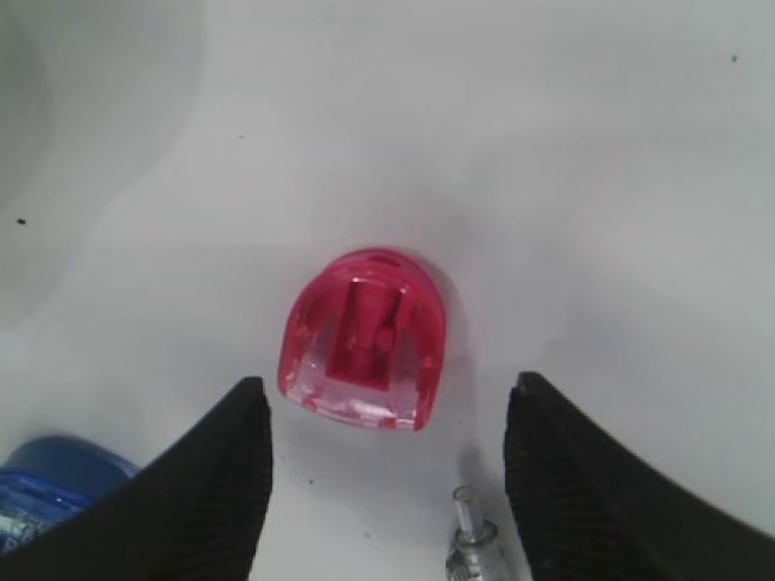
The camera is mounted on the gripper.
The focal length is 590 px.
Query: Looking at this photo, what's the depth of the red pencil sharpener? No need to be exact. Spell it out.
Result: Five inches
